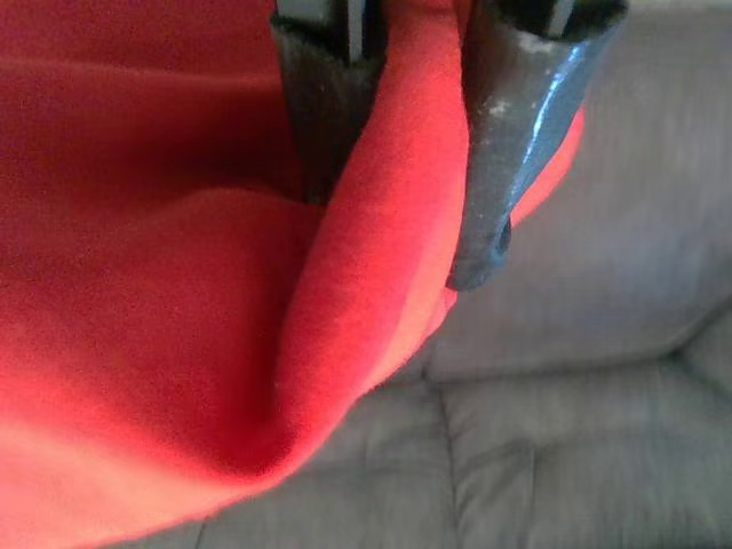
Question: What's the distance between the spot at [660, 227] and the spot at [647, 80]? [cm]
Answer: Around 17.4 centimetres

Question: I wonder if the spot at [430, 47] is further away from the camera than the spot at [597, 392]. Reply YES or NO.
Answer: NO

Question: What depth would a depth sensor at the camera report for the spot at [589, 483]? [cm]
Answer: Around 74.9 centimetres

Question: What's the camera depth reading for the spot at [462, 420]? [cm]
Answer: Around 79.8 centimetres

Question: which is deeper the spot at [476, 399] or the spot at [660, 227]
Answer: The spot at [476, 399]

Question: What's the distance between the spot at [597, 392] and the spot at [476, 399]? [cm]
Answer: Around 22.1 centimetres

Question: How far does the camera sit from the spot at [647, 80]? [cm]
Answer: Around 45.8 centimetres

